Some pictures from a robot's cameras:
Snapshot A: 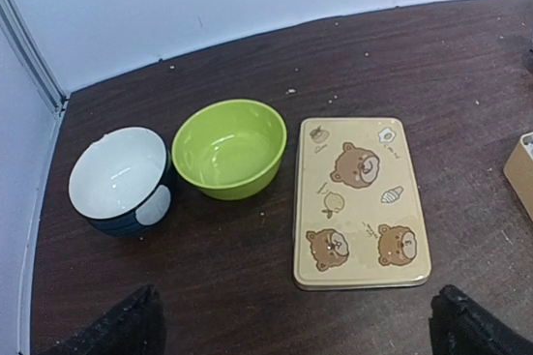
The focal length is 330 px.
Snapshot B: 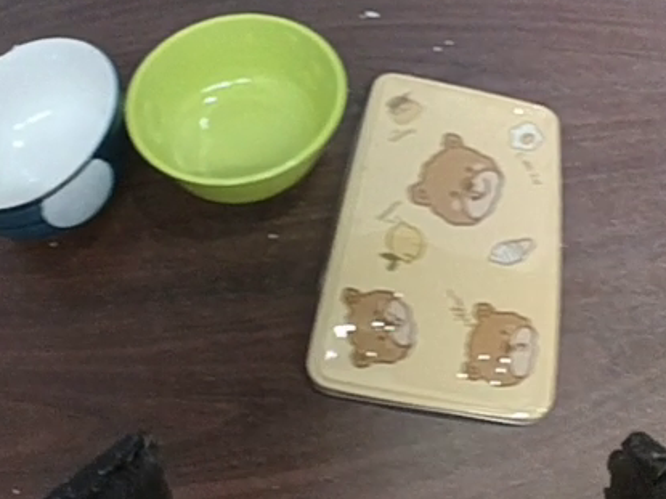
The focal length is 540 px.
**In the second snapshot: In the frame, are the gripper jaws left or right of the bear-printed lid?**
left

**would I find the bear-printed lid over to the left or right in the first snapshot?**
right

